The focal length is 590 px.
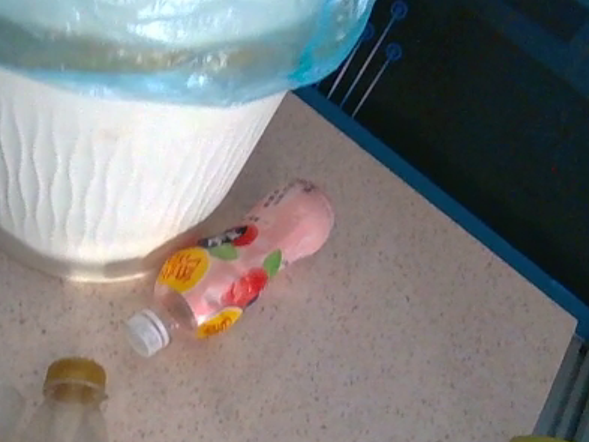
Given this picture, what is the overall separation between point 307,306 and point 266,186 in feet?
0.43

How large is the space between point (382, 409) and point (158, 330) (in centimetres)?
20.4

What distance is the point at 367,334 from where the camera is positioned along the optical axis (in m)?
0.52

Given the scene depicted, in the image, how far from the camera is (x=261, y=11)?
250mm

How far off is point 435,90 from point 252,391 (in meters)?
0.37

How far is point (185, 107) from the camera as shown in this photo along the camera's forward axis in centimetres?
29.0

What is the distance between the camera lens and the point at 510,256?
0.66m

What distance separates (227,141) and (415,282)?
0.981ft

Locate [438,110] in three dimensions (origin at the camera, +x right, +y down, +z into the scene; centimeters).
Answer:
(15.0, -11.6, 63.6)

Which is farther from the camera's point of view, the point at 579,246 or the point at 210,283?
the point at 579,246

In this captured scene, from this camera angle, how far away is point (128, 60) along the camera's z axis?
245mm

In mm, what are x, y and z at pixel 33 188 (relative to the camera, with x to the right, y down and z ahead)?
(-161, -20, 347)

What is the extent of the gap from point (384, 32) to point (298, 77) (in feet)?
1.20

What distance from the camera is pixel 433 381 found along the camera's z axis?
1.700ft

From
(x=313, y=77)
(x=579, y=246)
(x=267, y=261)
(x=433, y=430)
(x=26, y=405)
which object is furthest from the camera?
(x=579, y=246)

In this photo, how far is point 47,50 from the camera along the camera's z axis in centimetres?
23.9

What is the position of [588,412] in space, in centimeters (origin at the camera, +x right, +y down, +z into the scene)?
(27.9, 18.3, 57.1)

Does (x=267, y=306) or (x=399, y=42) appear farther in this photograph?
(x=399, y=42)

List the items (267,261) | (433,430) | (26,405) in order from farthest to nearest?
(433,430), (267,261), (26,405)

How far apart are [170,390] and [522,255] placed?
0.43 metres

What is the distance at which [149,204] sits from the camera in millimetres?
369

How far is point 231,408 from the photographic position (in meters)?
0.44

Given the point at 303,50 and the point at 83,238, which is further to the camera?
the point at 83,238
